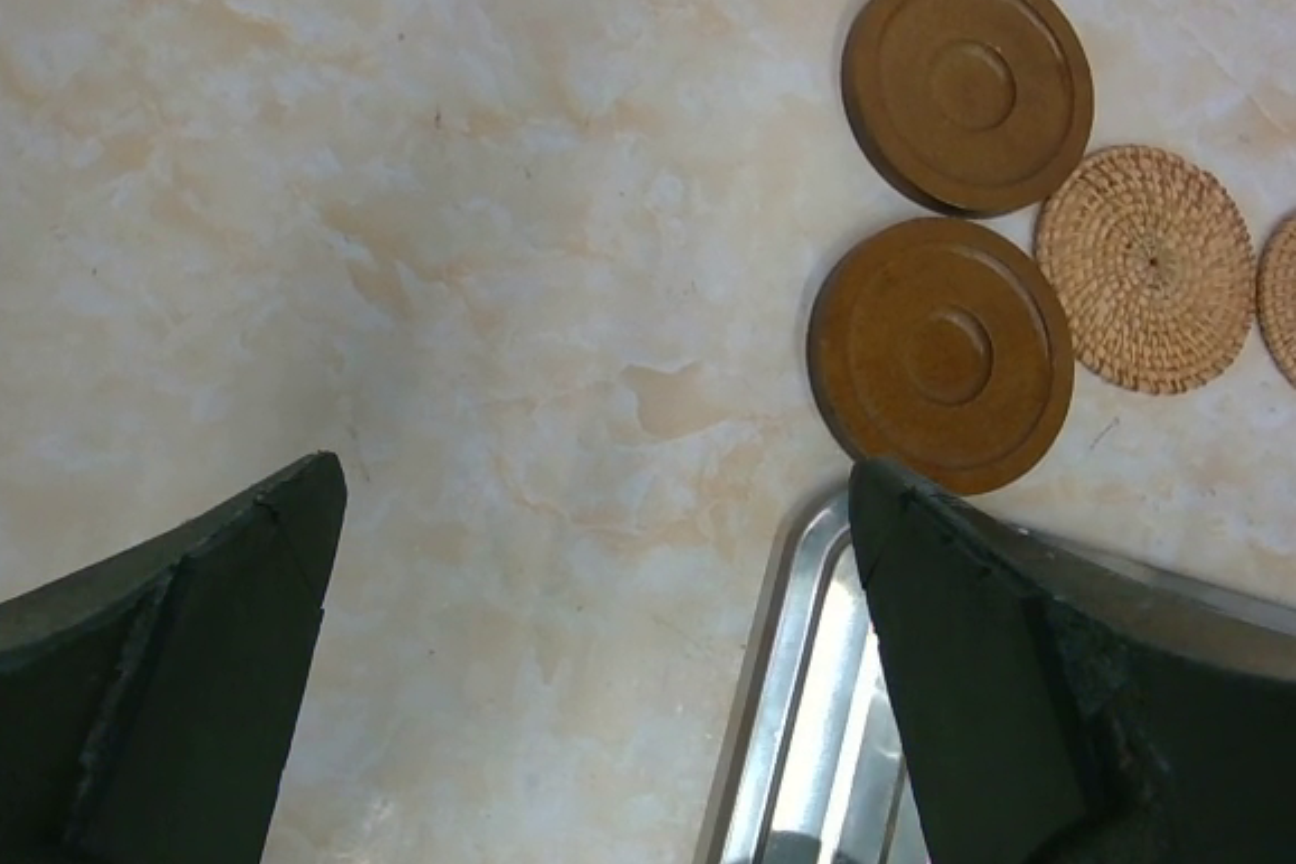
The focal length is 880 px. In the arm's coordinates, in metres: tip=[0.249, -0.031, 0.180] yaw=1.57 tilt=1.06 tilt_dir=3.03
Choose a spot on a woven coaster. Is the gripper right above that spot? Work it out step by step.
Woven coaster: at (1144, 245)
Spot straight below the gripper: (515, 504)
Offset right in the picture ≈ 0.264 m
Offset up in the picture ≈ 0.109 m
Picture right, in the arm's axes = (cos(yaw), sin(yaw)) = (cos(1.57), sin(1.57)) = (0.001, 1.000)
Picture up, in the arm's axes = (-sin(yaw), cos(yaw)) = (-1.000, 0.001)
Move = offset right × picture right + offset up × picture up = 0.264 × (0.001, 1.000) + 0.109 × (-1.000, 0.001) = (-0.109, 0.264) m
New position = tip + move = (0.249, -0.031) + (-0.109, 0.264) = (0.140, 0.233) m
Distance to move = √((-0.109)² + 0.264²) = 0.286 m
Lined up (within 0.02 m)? 0.286 ≥ 0.02, so no
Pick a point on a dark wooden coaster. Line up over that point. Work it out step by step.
Dark wooden coaster: at (941, 345)
Spot straight below the gripper: (515, 504)
Offset right in the picture ≈ 0.165 m
Offset up in the picture ≈ 0.062 m
Picture right, in the arm's axes = (cos(yaw), sin(yaw)) = (cos(1.57), sin(1.57)) = (0.001, 1.000)
Picture up, in the arm's axes = (-sin(yaw), cos(yaw)) = (-1.000, 0.001)
Move = offset right × picture right + offset up × picture up = 0.165 × (0.001, 1.000) + 0.062 × (-1.000, 0.001) = (-0.062, 0.165) m
New position = tip + move = (0.249, -0.031) + (-0.062, 0.165) = (0.187, 0.134) m
Distance to move = √((-0.062)² + 0.165²) = 0.176 m
Lined up before the move (within 0.02 m)? 0.176 ≥ 0.02, so no
